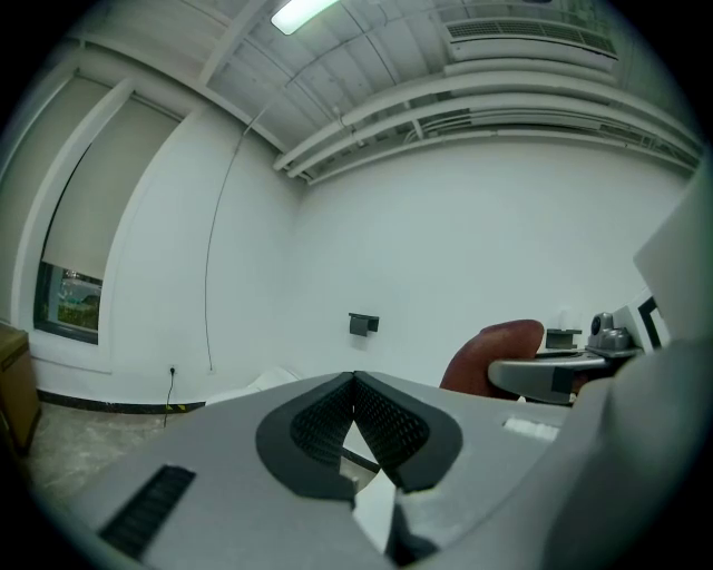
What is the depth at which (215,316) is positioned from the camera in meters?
1.186

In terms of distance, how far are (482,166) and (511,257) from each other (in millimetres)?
685

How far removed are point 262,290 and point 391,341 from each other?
130.5cm

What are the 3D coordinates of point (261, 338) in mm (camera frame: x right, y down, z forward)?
(-954, 532, 1503)

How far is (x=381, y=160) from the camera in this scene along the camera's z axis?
4.403 ft

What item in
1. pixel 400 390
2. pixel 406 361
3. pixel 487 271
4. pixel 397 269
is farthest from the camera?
pixel 397 269

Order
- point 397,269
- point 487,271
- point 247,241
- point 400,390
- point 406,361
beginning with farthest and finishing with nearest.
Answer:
1. point 247,241
2. point 397,269
3. point 406,361
4. point 487,271
5. point 400,390

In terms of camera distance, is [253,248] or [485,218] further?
[253,248]

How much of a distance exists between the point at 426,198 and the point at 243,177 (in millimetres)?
1674

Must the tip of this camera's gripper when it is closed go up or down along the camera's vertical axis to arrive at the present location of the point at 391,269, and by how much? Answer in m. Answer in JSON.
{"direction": "up", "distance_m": 0.156}

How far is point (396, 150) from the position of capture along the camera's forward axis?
4.129ft

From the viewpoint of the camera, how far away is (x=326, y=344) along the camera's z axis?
48.54 inches

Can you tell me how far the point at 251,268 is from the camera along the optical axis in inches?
56.71

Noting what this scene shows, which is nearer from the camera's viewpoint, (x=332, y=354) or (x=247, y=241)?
(x=332, y=354)

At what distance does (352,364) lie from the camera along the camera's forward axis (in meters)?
1.087

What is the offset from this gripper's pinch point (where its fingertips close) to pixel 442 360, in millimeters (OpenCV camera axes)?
(449, 347, 694)

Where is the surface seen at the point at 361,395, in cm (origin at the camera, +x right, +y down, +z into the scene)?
(0.3, 6.7, 9.2)

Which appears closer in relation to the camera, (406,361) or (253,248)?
(406,361)

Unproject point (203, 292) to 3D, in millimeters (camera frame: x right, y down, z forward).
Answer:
(-1275, 55, 1111)

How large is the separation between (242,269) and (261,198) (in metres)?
0.756

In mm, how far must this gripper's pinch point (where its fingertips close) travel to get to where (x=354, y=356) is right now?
1069

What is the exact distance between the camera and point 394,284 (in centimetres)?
104.7

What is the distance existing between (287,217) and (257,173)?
58.2 cm

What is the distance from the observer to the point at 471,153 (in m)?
0.906

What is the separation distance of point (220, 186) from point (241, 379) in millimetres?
1792

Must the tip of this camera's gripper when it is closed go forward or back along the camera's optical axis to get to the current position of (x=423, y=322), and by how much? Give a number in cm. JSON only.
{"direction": "forward", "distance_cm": 79.6}

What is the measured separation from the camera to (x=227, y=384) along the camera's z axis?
118.4 cm
